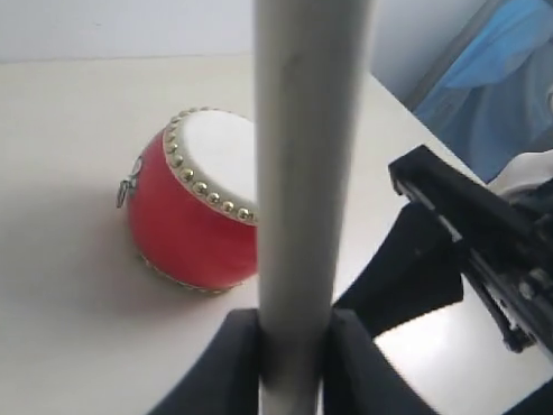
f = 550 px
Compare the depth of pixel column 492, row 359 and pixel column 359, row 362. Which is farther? pixel column 492, row 359
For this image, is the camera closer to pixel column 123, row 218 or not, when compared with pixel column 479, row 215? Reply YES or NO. NO
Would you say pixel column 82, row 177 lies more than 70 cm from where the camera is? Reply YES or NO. NO
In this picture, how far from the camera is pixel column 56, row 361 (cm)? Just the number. 36.1
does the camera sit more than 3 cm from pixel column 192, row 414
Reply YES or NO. YES
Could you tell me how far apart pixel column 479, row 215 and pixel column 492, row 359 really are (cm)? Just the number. 46.5
